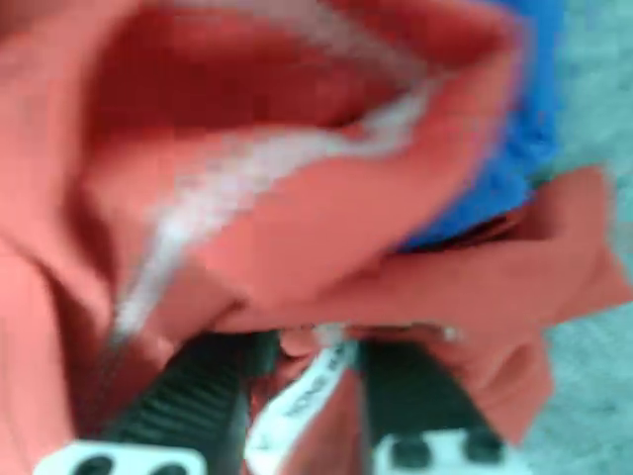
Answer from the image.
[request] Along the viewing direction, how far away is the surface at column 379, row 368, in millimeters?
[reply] 101 millimeters
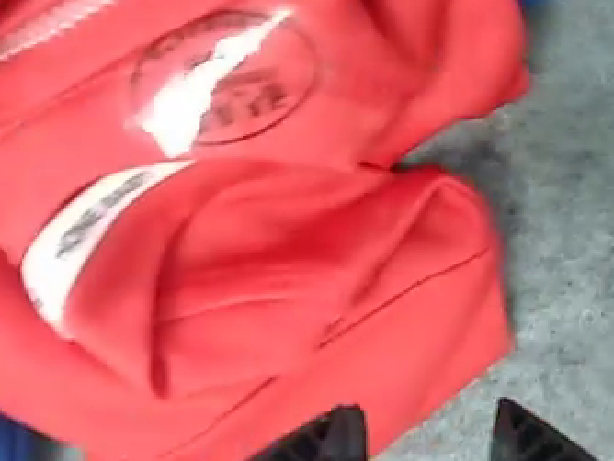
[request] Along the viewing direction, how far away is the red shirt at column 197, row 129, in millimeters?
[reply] 143 millimeters
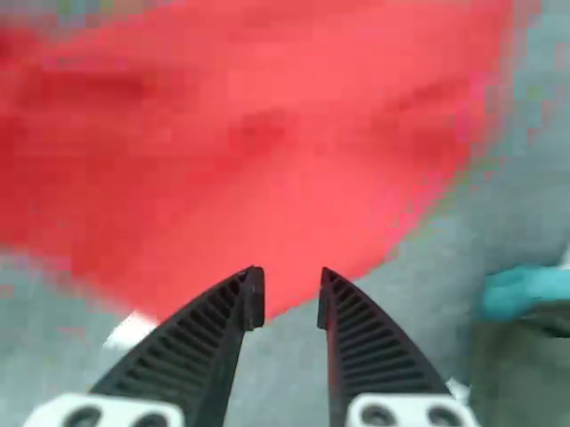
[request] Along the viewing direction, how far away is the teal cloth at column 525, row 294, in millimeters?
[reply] 224 millimeters
